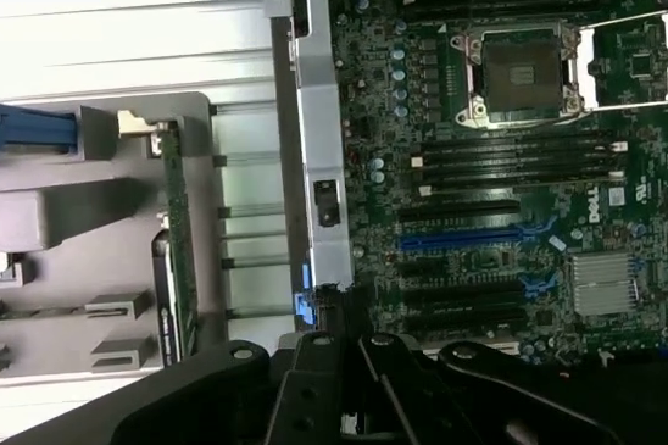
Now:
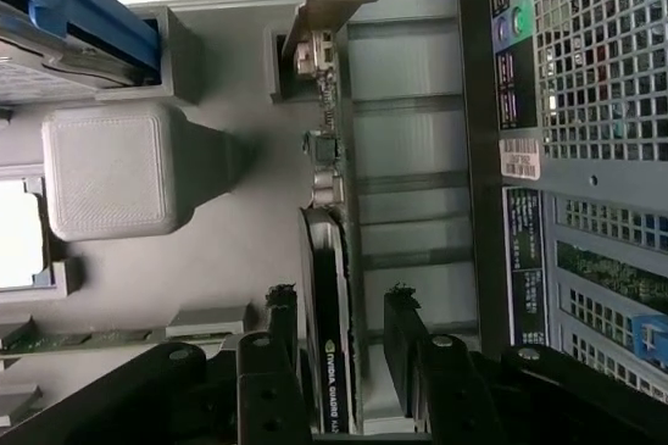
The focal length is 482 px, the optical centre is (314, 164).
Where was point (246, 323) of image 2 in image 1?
[137, 304]
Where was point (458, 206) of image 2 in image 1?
[286, 227]
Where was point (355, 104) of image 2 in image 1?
[216, 158]
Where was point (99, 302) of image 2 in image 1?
[45, 290]
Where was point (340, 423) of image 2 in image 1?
[172, 357]
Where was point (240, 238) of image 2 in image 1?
[139, 247]
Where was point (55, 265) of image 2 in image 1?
[15, 265]
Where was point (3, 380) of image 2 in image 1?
out of view
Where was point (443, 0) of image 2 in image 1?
[274, 89]
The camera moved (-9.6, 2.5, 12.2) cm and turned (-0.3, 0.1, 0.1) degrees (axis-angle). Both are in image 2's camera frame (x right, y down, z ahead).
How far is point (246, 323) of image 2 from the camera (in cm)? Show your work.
Match in image 1: (137, 304)
Lens distortion: small
With the camera's turn undone = (137, 304) rotated by (0.3, -0.1, -0.1) degrees = (137, 302)
Shift in x = 137 - 246 = -109 px
Pixels from centre = 137 - 314 = -177 px
Depth = (focal length · move right - pixels from centre · move ahead) / shift = (482 · (-9.6) - (-177) · 12.2) / (-109) = (-4627.2 - (-2159.4)) / (-109) = -2467.8 / (-109) = 22.6 cm
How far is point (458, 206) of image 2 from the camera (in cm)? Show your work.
Match in image 1: (286, 227)
Lens distortion: small
With the camera's turn undone = (286, 227) rotated by (0.3, -0.1, -0.1) degrees = (285, 224)
Shift in x = 285 - 458 = -173 px
Pixels from centre = 285 - 314 = -29 px
Depth = (focal length · move right - pixels from centre · move ahead) / shift = (482 · (-9.6) - (-29) · 12.2) / (-173) = (-4627.2 - (-353.8)) / (-173) = -4273.4 / (-173) = 24.7 cm
